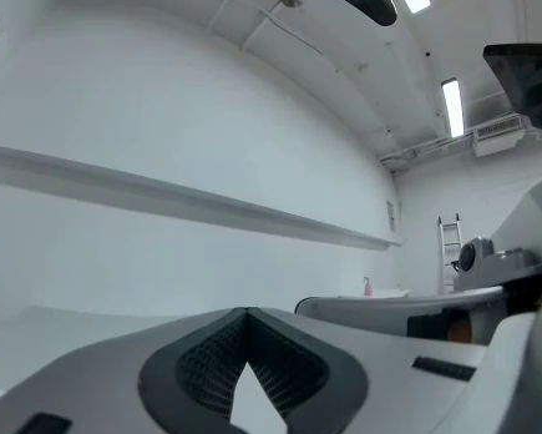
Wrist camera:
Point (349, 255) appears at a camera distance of 8 ft.
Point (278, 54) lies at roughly 5 ft from the camera.
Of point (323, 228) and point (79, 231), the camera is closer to point (79, 231).
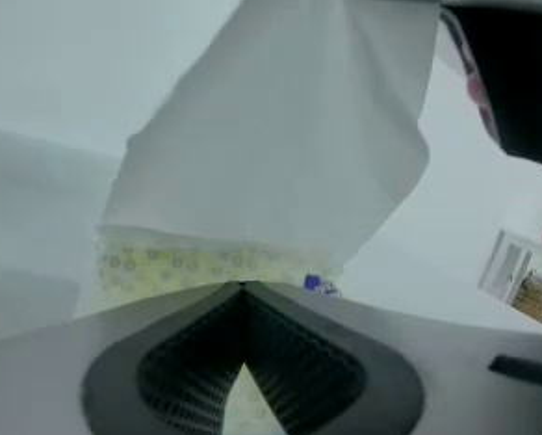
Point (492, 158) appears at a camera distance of 5 ft.
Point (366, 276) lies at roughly 4 ft from the camera.
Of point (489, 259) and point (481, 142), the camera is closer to point (481, 142).
